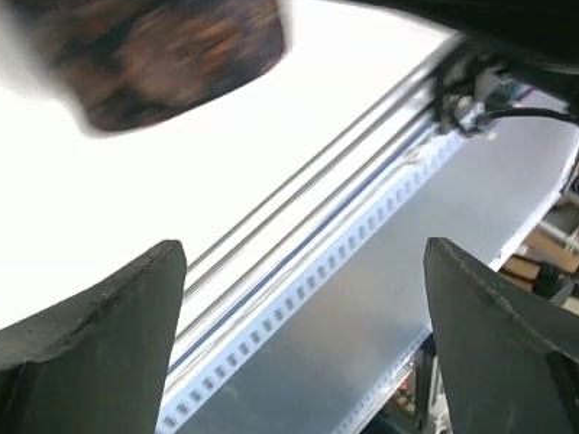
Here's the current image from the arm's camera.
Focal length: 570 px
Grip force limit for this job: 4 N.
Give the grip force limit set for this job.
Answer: 4 N
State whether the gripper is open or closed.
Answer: Open
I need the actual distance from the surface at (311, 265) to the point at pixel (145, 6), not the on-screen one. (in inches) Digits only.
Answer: 10.9
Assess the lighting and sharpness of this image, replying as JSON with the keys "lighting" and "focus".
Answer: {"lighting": "bright, with the white surface overexposed", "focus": "blurry in places, especially the mottled object at the top"}
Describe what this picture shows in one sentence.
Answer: Two dark gripper fingers reach over a bright white surface edged with metal rails, with a blurry dark brown-orange mottled object at the top left and clutter in the background at the right.
